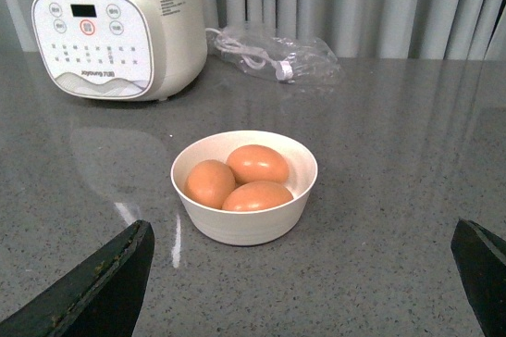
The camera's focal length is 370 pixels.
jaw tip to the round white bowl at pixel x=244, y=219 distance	6in.
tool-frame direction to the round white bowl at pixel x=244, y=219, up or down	Down.
